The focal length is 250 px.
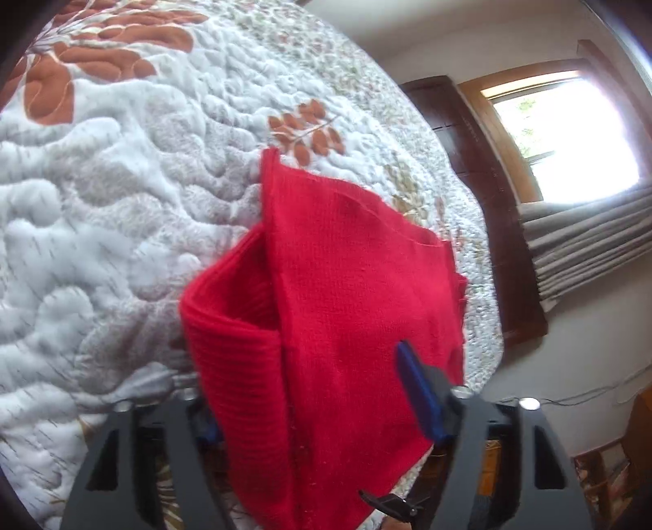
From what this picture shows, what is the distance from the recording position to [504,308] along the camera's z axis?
110.1cm

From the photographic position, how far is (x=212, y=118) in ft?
0.348

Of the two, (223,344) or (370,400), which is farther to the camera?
(370,400)

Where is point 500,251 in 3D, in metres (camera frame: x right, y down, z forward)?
(0.949, -0.141, 1.116)

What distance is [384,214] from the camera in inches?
8.41

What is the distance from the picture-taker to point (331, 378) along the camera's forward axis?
0.117 metres

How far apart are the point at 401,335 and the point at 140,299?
175mm

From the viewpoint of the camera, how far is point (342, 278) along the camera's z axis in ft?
0.473

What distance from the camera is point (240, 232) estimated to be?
0.118 m

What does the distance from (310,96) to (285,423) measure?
9.13 inches

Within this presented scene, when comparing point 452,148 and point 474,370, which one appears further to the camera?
point 452,148

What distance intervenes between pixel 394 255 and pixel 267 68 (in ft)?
0.635

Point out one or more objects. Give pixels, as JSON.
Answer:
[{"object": "puffy quilted bedspread", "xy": [102, 212]}]

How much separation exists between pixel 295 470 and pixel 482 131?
175.2 centimetres

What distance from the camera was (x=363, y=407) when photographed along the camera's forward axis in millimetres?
138

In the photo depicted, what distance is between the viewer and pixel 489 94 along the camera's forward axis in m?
1.096

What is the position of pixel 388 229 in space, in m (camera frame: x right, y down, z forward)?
(0.055, -0.043, 0.213)

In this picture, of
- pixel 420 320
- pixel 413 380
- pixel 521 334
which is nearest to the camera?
pixel 413 380
